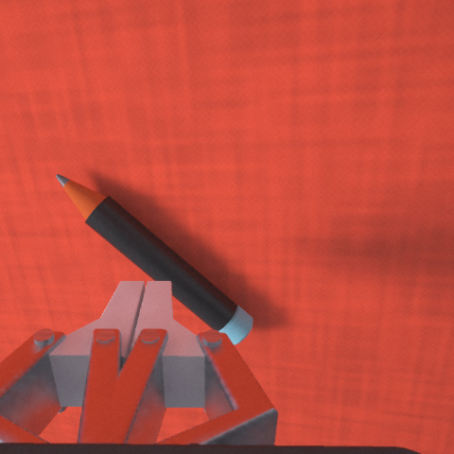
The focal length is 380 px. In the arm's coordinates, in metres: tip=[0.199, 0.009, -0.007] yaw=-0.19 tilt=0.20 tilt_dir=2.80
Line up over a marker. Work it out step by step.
Marker: at (159, 261)
Spot straight below the gripper: (181, 246)
Offset right in the image ≈ -0.005 m
Offset up in the image ≈ -0.001 m
Image right, in the arm's axes = (cos(yaw), sin(yaw)) = (cos(-0.19), sin(-0.19)) = (0.982, -0.189)
Image up, in the arm's axes = (-sin(yaw), cos(yaw)) = (0.189, 0.982)
Move = offset right · image right + offset up · image up = -0.005 · (0.982, -0.189) + (-0.001) · (0.189, 0.982) = (-0.005, 0.000) m
New position = tip + move = (0.199, 0.009) + (-0.005, 0.000) = (0.194, 0.009) m
Length of the move = √((-0.005)² + 0.000²) = 0.005 m
Lined up before moving (within 0.02 m)? 0.005 < 0.02, so yes
